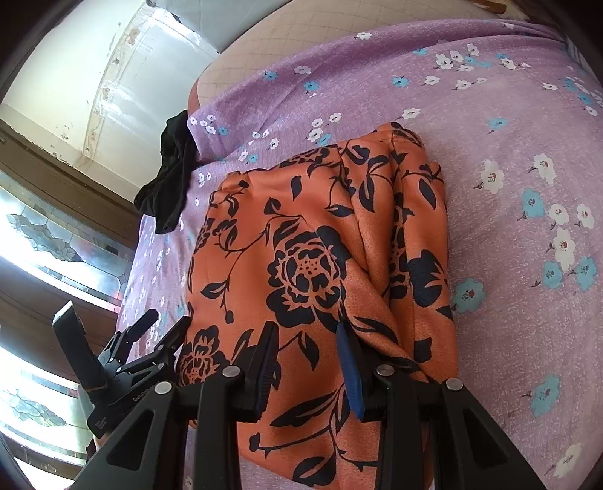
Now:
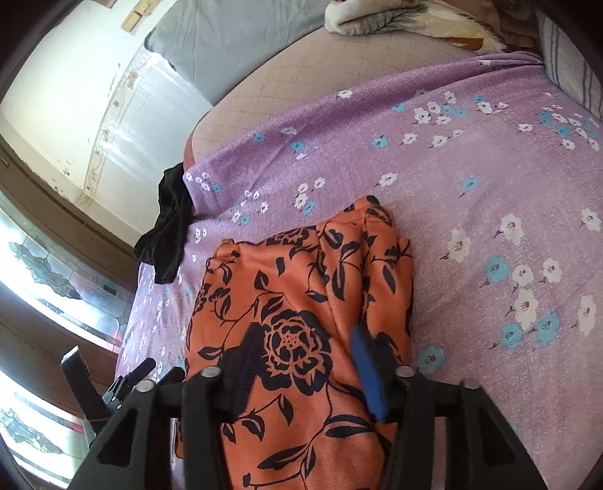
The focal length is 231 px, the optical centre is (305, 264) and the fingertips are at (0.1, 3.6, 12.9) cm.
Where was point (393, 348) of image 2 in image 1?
[438, 269]
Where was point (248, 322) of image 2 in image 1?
[258, 250]
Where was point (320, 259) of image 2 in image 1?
[343, 174]
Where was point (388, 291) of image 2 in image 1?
[427, 205]
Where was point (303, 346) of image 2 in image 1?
[325, 273]
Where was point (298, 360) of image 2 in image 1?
[319, 290]
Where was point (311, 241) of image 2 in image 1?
[332, 158]
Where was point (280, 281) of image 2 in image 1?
[296, 203]
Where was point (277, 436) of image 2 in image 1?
[297, 382]
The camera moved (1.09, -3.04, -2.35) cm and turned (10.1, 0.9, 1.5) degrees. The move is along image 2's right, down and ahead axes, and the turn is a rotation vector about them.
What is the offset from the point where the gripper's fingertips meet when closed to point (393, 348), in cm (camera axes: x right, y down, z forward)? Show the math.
Same point in image 1: (438, 269)
Lens distortion: too large to triangulate
Depth ≈ 11.6 cm
Right of the camera ≈ 4.9 cm
Down from the camera ≈ 4.7 cm
From the fingertips = (right, down, depth) - fingertips = (4.9, 4.7, 11.6) - (0.1, 3.6, 12.9) = (4.8, 1.1, -1.3) cm
Would the fingertips close on that exact spot? maybe
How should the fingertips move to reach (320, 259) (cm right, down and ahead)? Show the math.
Same point in image 1: (343, 174)
Lens distortion: too large to triangulate
Depth ≈ 17.7 cm
Right of the camera = (x - centre x) · depth / focal length = (320 - 305) · 17.7 / 231 = 1.1 cm
Down from the camera = (y - centre y) · depth / focal length = (259 - 264) · 17.7 / 231 = -0.4 cm
From the fingertips = (right, down, depth) - fingertips = (1.1, -0.4, 17.7) - (0.1, 3.6, 12.9) = (1.0, -4.0, 4.8) cm
Would the fingertips close on that exact spot? no
